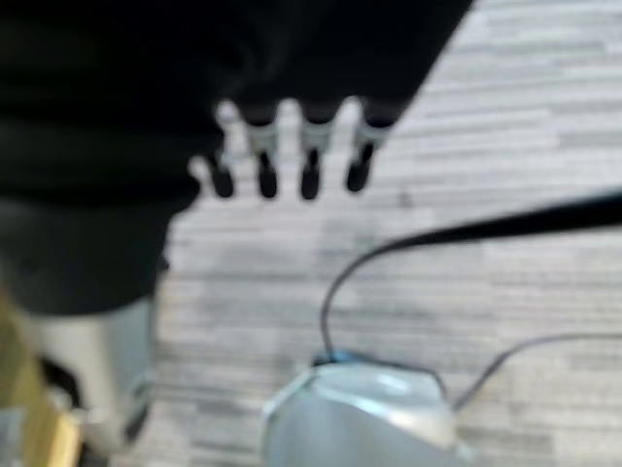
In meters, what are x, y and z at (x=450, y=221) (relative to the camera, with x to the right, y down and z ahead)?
(0.277, -0.049, 0.554)

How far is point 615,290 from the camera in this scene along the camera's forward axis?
47.1 centimetres

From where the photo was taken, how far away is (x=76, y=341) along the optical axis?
0.314ft

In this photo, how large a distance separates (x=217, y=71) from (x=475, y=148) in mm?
665

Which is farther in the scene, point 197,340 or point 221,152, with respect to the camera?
point 197,340

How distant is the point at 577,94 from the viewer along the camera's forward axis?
0.593 metres

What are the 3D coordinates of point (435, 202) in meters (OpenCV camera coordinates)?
(0.259, -0.085, 0.572)

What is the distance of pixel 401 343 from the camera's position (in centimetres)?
49.8

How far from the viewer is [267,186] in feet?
0.537

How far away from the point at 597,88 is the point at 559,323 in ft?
1.577

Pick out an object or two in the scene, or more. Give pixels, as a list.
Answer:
- grey plank floor (506, 137)

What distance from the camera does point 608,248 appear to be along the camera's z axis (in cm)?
49.2

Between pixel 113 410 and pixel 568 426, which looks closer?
pixel 113 410

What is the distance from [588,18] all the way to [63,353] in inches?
41.07

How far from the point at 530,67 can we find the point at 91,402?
881 mm

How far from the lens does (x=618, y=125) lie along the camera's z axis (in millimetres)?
555

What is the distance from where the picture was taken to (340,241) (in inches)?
22.77

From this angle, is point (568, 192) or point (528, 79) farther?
point (528, 79)
